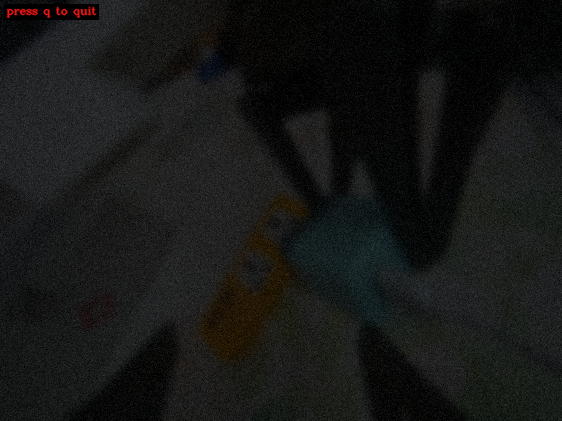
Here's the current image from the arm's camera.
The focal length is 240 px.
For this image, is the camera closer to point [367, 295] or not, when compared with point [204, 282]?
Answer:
yes
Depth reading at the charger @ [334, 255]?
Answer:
89 mm
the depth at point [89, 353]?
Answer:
286 mm
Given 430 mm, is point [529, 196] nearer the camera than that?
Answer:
yes
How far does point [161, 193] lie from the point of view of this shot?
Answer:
414 mm
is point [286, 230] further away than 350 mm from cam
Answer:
no
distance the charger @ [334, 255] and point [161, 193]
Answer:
404 mm
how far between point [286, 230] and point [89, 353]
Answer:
286 mm
